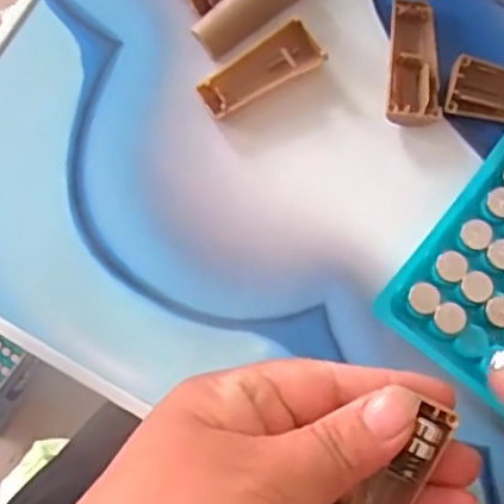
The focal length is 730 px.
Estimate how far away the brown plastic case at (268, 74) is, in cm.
28.2
